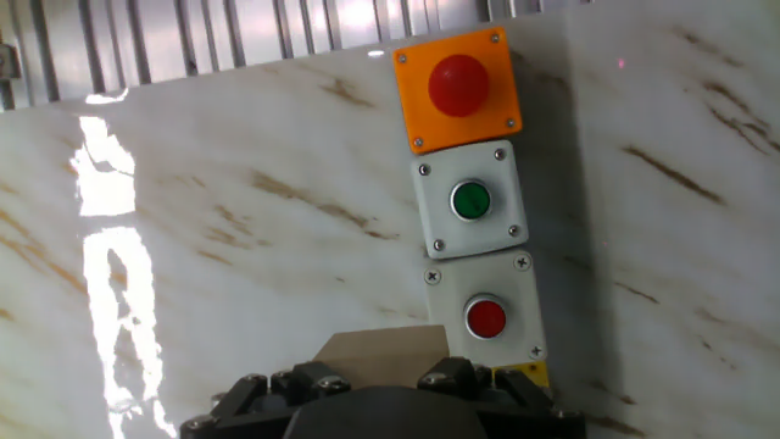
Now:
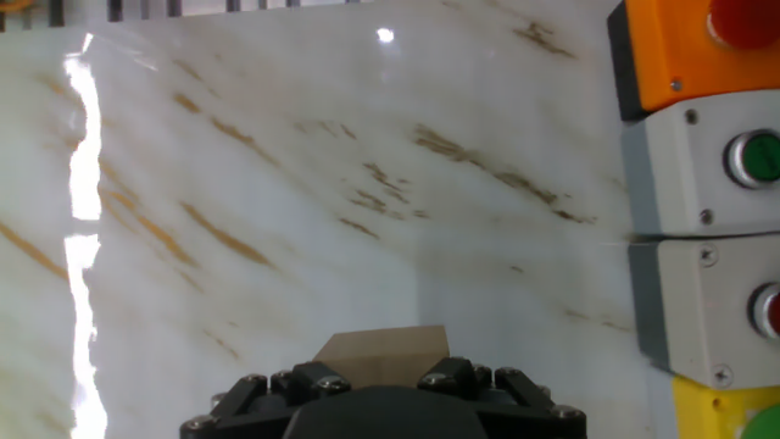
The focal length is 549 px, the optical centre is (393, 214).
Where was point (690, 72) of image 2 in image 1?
[426, 132]
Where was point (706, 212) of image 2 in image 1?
[438, 241]
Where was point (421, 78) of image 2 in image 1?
[252, 134]
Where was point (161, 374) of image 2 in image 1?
[81, 378]
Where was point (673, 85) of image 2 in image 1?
[416, 143]
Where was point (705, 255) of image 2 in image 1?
[431, 276]
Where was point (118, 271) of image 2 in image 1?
[39, 304]
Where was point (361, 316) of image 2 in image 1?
[224, 324]
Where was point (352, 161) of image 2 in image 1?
[205, 205]
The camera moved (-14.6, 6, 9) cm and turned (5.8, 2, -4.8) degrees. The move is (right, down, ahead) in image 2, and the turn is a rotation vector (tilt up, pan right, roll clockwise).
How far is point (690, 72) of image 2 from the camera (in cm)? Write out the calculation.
Match in image 1: (426, 132)
Lens distortion: small
Without the rotation = (426, 132) rotated by (-5.8, -2, 4.8) degrees = (411, 190)
Parallax in x = 411 - 690 = -279 px
Pixels from centre = 411 - 393 = 18 px
Depth = (focal length * move right - pixels from centre * move ahead) / parallax = (549 * (-14.6) - 18 * 9) / (-279) = (-8015.4 - 162) / (-279) = -8177.4 / (-279) = 29.3 cm
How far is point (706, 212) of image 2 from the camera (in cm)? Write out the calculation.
Match in image 1: (438, 241)
Lens distortion: small
Without the rotation = (438, 241) rotated by (-5.8, -2, 4.8) degrees = (414, 300)
Parallax in x = 414 - 706 = -292 px
Pixels from centre = 414 - 393 = 21 px
Depth = (focal length * move right - pixels from centre * move ahead) / parallax = (549 * (-14.6) - 21 * 9) / (-292) = (-8015.4 - 189) / (-292) = -8204.4 / (-292) = 28.1 cm
